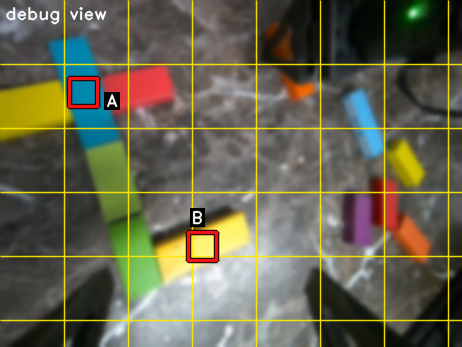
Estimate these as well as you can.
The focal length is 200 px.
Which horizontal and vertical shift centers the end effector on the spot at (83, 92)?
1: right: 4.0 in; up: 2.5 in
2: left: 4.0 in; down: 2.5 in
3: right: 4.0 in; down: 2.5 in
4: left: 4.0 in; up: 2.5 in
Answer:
4
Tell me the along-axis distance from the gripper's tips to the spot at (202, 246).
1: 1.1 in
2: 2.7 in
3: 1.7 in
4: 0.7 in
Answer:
2
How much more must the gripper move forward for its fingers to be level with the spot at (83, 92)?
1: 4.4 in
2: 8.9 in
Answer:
1
